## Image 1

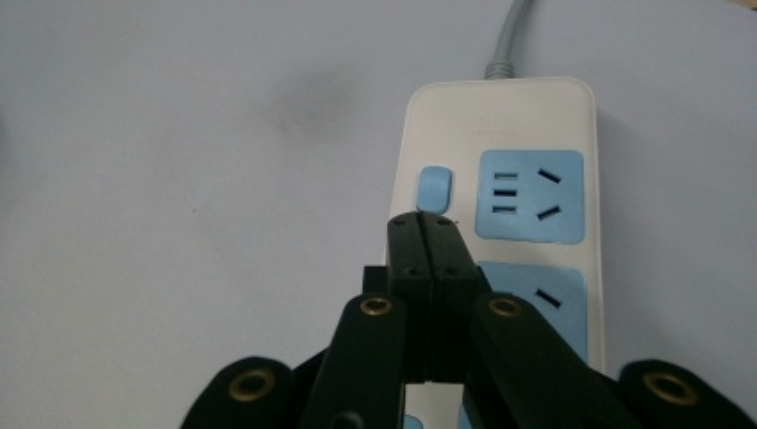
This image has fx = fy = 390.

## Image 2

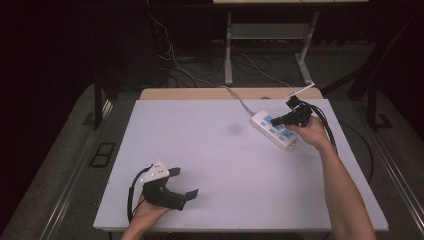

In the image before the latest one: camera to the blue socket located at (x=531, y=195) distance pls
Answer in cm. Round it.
around 13 centimetres
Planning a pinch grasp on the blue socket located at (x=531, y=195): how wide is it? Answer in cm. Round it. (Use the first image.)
around 3 centimetres
